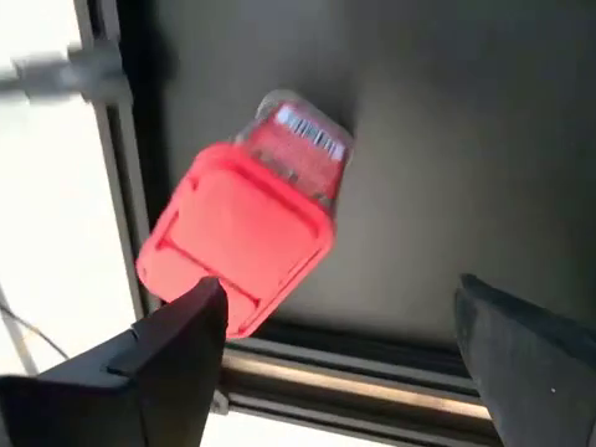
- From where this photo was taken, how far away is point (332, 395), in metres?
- 0.265 m
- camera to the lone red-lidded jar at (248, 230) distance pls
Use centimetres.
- 11.9 cm
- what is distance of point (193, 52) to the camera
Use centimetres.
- 17.8 cm
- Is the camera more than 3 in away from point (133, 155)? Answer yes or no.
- yes
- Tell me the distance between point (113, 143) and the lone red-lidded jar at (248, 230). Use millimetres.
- 110 mm
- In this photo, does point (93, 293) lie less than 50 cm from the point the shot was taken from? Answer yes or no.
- yes
